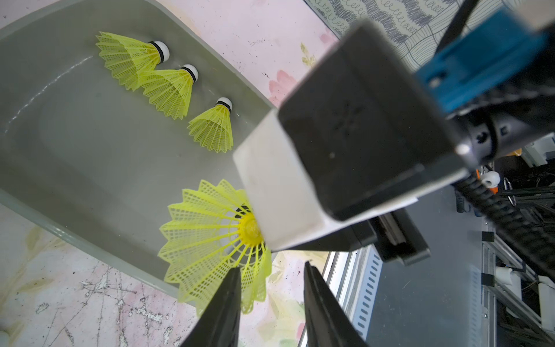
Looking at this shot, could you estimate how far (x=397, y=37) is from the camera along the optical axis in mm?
509

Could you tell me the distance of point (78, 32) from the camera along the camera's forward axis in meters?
0.233

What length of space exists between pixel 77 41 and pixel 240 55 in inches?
8.92

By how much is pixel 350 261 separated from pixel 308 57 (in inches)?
16.39

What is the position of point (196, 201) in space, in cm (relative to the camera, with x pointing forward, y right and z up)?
(11.7, -4.6, -1.8)

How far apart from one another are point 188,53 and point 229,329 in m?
0.326

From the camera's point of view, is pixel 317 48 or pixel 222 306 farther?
pixel 317 48

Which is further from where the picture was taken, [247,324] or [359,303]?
[359,303]

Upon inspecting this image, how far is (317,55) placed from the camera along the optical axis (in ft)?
1.497

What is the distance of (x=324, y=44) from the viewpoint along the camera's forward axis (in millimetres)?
473

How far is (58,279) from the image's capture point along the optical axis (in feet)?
0.690

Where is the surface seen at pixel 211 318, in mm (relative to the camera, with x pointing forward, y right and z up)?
(66, -21, -47)

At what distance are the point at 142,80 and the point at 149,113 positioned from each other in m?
0.042

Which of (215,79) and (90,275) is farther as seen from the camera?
(215,79)

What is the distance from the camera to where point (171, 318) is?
245 millimetres

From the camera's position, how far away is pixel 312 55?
1.478 feet

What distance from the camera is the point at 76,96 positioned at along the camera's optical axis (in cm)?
24.5

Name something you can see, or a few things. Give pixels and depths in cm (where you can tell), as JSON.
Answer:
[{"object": "skirt", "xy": [210, 240]}, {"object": "box", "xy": [90, 150], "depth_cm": 24.1}]
